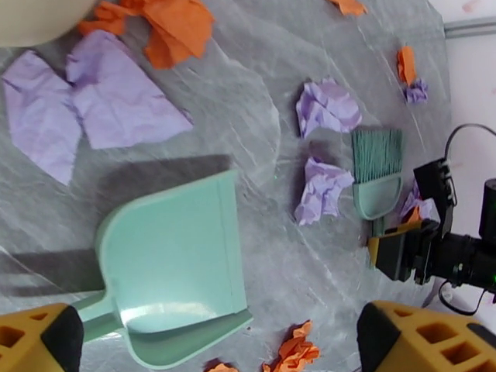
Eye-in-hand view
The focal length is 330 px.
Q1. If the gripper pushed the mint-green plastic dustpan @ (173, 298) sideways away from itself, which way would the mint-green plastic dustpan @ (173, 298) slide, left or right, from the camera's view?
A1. left

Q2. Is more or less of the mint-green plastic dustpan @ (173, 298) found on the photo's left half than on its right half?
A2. more

